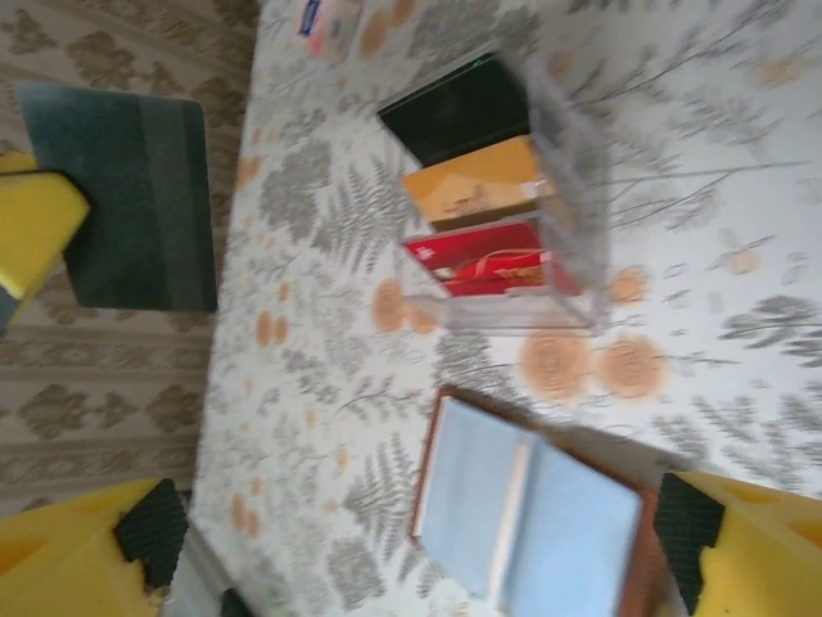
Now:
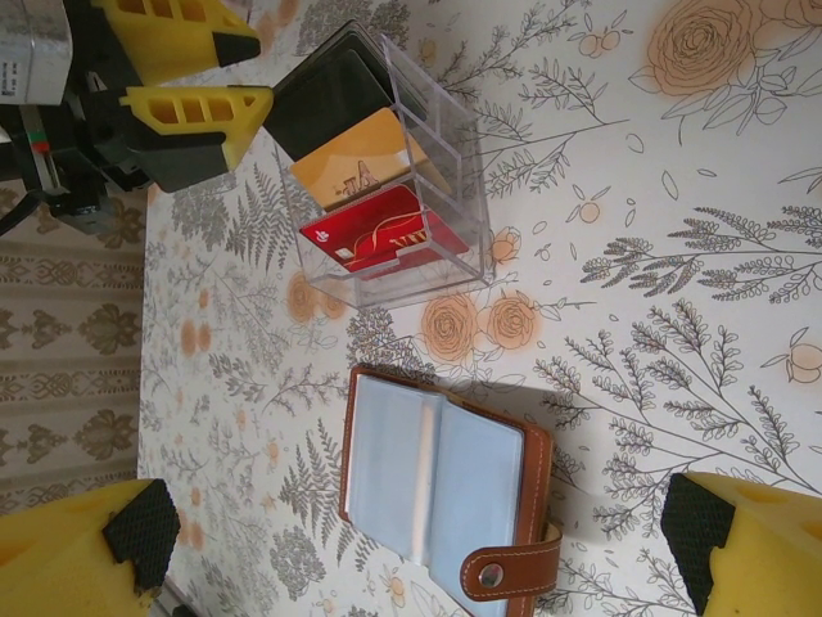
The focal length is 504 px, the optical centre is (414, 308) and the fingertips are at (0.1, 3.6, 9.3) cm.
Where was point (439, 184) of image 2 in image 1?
[562, 220]
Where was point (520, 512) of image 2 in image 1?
[628, 582]
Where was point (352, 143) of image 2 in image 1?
[475, 165]
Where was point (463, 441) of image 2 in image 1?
[563, 490]
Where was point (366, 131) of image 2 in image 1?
[493, 157]
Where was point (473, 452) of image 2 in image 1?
[575, 504]
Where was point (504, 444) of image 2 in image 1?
[615, 504]
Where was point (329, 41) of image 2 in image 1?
[460, 58]
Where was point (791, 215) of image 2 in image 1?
out of view
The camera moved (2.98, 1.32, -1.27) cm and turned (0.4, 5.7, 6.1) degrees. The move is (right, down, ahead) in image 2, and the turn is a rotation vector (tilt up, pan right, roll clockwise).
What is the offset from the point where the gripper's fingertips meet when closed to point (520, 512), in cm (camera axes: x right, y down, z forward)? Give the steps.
Match in image 1: (628, 582)
Lens distortion: small
Corrected for the turn = (628, 582) rotated by (-0.4, -5.7, -6.1) degrees = (598, 555)
Disparity in x = 598 - 520 = 78 px
Pixels from centre = 598 - 414 = 184 px
Depth = (focal length * move right - pixels from centre * move ahead) / disparity = (504 * 2.98 - 184 * (-1.27)) / 78 = (1501.92 - (-233.68)) / 78 = 1735.6 / 78 = 22.3 cm
Right of the camera = (x - centre x) * depth / focal length = (520 - 414) * 22.3 / 504 = 4.7 cm
Down from the camera = (y - centre y) * depth / focal length = (512 - 308) * 22.3 / 504 = 9.0 cm
Offset = (right, down, depth) - fingertips = (4.7, 9.0, 22.3) - (0.1, 3.6, 9.3) = (4.6, 5.4, 13.0) cm
Between the fingers? no
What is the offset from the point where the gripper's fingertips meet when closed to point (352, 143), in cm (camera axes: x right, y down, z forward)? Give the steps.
Match in image 1: (475, 165)
Lens distortion: small
Corrected for the turn = (475, 165) rotated by (-0.4, -5.7, -6.1) degrees = (409, 167)
Disparity in x = 409 - 352 = 57 px
Pixels from centre = 409 - 414 = -5 px
Depth = (focal length * move right - pixels from centre * move ahead) / disparity = (504 * 2.98 - (-5) * (-1.27)) / 57 = (1501.92 - 6.35) / 57 = 1495.57 / 57 = 26.2 cm
Right of the camera = (x - centre x) * depth / focal length = (352 - 414) * 26.2 / 504 = -3.2 cm
Down from the camera = (y - centre y) * depth / focal length = (143 - 308) * 26.2 / 504 = -8.6 cm
Offset = (right, down, depth) - fingertips = (-3.2, -8.6, 26.2) - (0.1, 3.6, 9.3) = (-3.3, -12.2, 16.9) cm
Between the fingers? no
